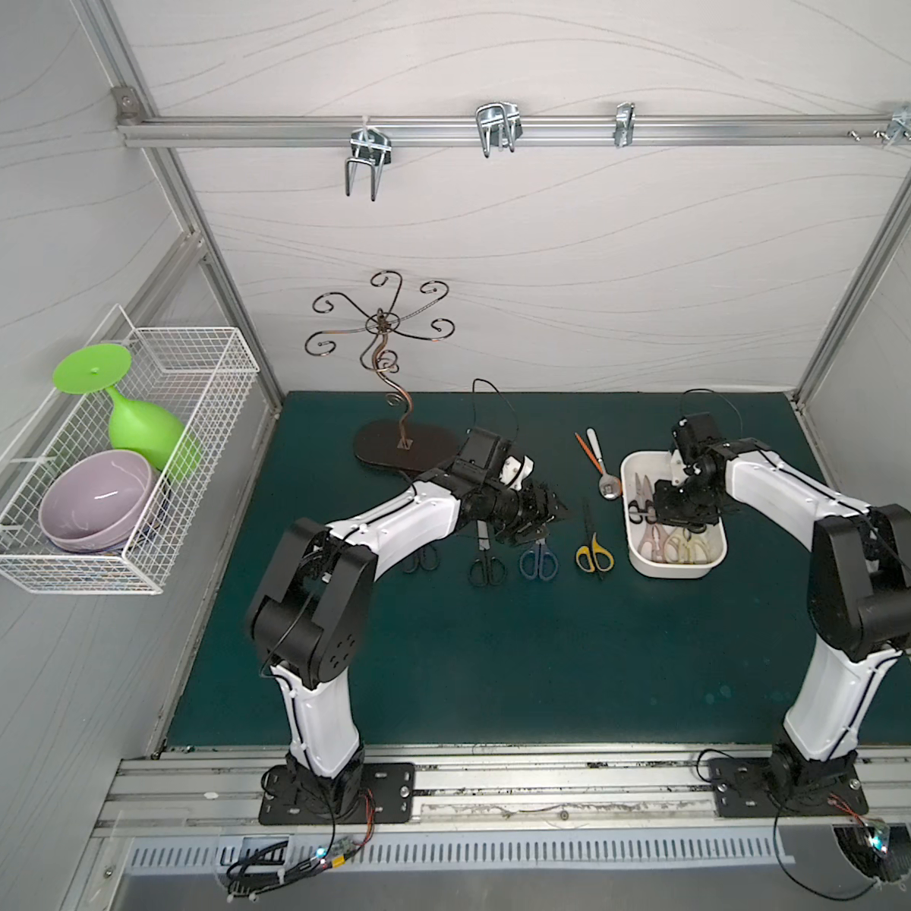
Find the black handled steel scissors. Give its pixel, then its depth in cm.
(488, 568), 96.0 cm
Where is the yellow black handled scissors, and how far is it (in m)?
(594, 556), 0.977 m
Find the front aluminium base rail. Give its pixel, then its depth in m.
(165, 797), 0.770 m
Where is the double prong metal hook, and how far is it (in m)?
(372, 148), 0.798 m
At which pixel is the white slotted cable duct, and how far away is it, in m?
(144, 852), 0.716 m
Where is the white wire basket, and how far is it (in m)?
(109, 480), 0.627 m
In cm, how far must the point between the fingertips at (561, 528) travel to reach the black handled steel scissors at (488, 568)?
15.8
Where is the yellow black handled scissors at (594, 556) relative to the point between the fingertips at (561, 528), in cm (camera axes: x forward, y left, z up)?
8.0, -6.3, -6.2
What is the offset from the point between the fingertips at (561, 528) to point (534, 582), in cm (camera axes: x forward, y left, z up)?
6.0, 4.3, -10.3
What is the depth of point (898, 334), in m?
0.969
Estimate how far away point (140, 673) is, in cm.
82.4
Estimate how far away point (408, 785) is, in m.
0.758
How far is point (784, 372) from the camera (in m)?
1.224
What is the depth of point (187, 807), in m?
0.745
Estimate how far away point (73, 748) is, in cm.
69.7
